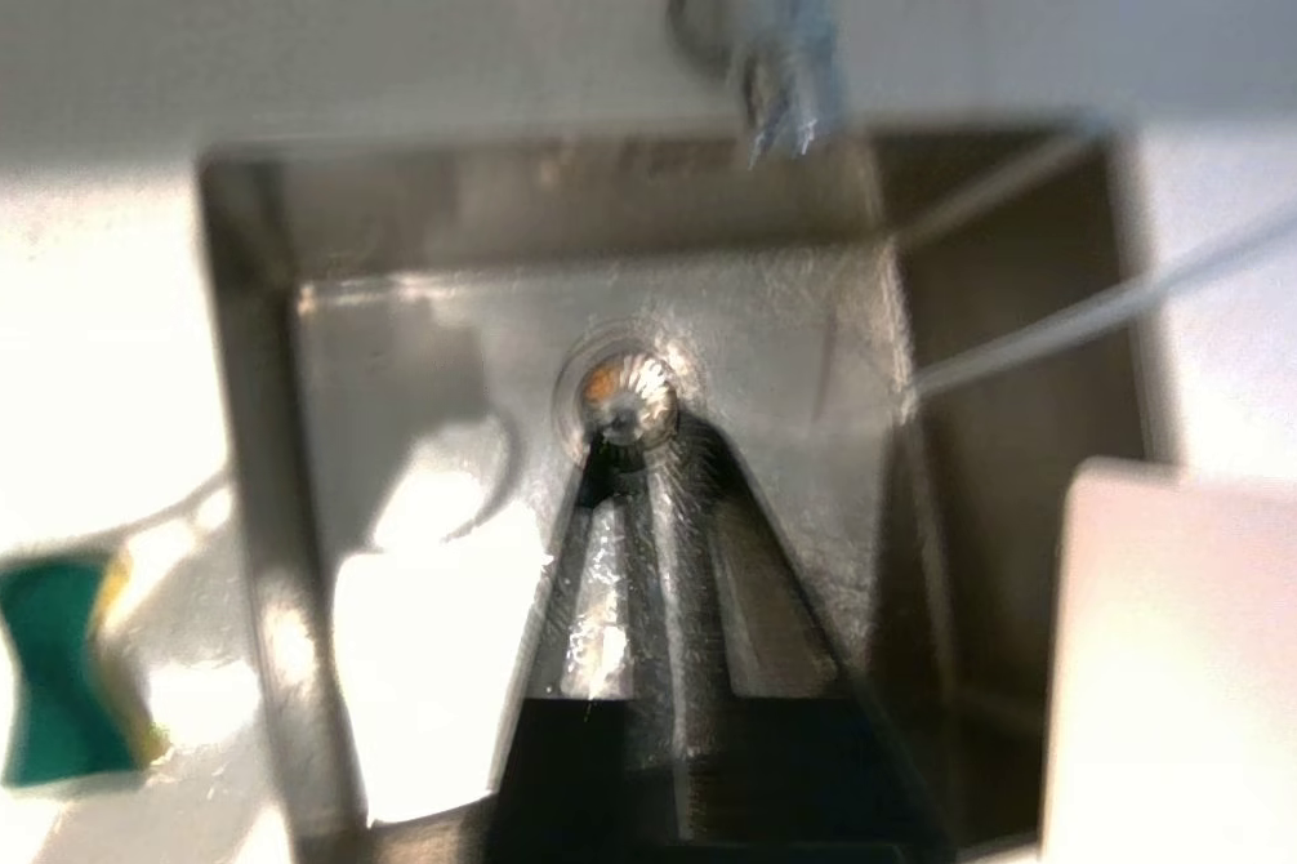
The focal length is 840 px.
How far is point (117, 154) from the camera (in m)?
0.354
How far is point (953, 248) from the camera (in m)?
0.617
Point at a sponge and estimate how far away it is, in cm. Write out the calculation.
Pixel: (81, 733)
Opposite edges: (53, 556), (84, 773)
Size in the image = √((84 − 53)² + (773 − 556)²) = 219 px
Physical size ≈ 9.2 cm
Depth = focal length × physical size / size in the image = 840 × 9.2 / 219 = 35.3 cm
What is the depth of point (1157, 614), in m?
0.492
